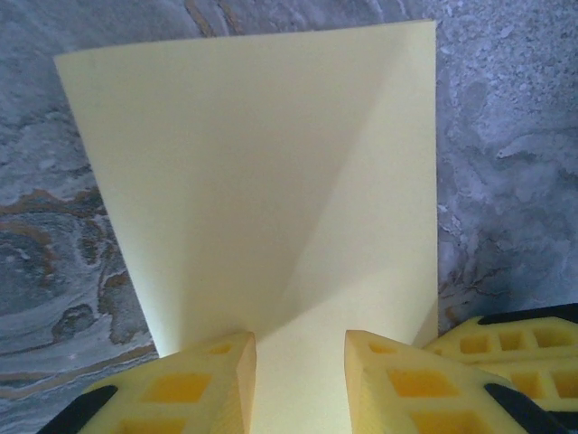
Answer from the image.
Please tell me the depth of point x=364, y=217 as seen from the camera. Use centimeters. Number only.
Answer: 10.6
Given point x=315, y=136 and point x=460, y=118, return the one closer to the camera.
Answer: point x=315, y=136
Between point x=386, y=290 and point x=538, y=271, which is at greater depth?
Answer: point x=538, y=271
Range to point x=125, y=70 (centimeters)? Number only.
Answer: 7.2
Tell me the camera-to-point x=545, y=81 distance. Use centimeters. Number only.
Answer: 12.5
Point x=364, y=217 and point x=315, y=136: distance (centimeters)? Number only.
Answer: 2.9
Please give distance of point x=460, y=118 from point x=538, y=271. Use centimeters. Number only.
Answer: 8.9
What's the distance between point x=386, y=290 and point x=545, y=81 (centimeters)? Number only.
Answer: 9.4
